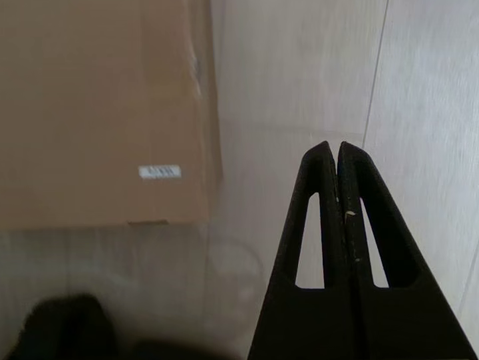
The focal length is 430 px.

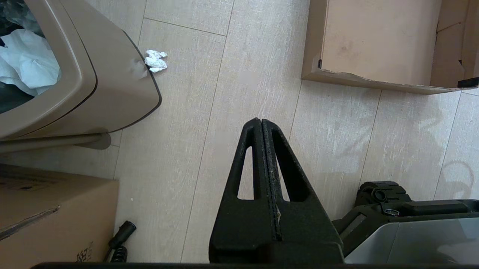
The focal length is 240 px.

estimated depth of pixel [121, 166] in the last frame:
24.4 inches.
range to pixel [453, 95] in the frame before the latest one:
22.3 inches.
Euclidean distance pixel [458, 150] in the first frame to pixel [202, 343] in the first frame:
19.6 inches.
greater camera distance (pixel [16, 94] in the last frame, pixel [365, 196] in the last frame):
Pixel [365, 196] in the last frame.
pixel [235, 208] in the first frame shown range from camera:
25.7 inches.
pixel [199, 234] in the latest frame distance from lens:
24.9 inches.
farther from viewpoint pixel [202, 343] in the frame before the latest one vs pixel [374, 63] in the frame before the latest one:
Pixel [202, 343] in the frame before the latest one.
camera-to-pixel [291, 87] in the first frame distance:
23.5 inches.
